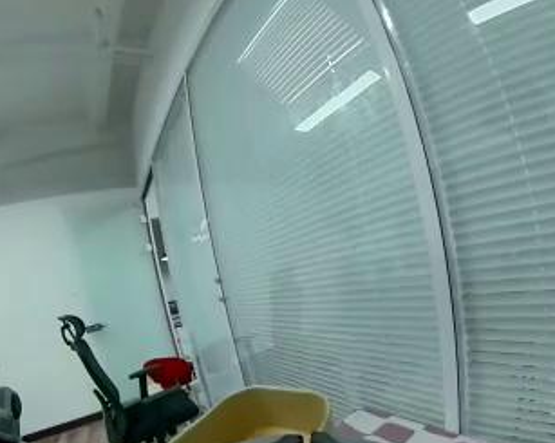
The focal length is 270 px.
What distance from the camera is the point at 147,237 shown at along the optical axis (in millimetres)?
2952

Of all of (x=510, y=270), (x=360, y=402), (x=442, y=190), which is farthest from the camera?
(x=360, y=402)

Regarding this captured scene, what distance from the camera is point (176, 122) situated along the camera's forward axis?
5.625 ft

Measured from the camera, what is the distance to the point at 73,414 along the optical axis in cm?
198.7

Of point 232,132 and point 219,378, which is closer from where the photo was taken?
point 232,132

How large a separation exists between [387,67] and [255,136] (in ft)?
1.760

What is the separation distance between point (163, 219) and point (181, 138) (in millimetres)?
791

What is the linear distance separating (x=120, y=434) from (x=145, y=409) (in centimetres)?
20.6

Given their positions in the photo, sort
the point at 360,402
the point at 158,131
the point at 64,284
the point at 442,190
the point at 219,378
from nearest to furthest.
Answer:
the point at 442,190 → the point at 360,402 → the point at 219,378 → the point at 158,131 → the point at 64,284

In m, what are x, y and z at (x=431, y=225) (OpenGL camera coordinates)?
(0.275, 0.004, -0.454)

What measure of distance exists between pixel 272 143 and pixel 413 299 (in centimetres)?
63.6

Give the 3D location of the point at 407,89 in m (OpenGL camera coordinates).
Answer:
(0.240, 0.266, -0.494)

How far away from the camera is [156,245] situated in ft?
9.717

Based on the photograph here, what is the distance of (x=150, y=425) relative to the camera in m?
1.193

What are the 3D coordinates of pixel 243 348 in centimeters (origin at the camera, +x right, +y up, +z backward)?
(-17.3, -58.0, -118.0)

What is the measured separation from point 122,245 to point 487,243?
313.6 centimetres

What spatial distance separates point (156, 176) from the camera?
225.4cm

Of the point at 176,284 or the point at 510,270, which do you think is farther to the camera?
the point at 176,284

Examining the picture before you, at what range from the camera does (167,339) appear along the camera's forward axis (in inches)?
106.92

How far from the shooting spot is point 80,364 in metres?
2.198

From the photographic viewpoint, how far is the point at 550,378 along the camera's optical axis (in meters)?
0.267

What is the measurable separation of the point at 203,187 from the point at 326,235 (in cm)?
85.7

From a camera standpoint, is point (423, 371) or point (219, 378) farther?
point (219, 378)
